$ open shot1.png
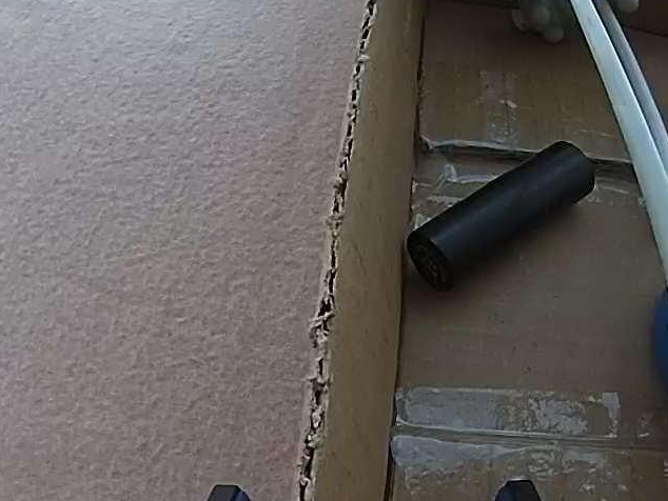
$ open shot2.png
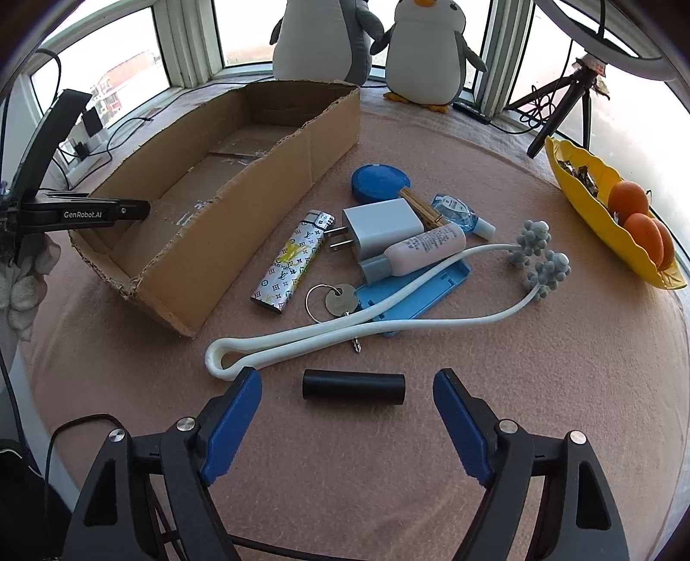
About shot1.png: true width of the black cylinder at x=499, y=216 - 15 millimeters
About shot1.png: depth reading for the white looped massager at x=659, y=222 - 122 millimeters
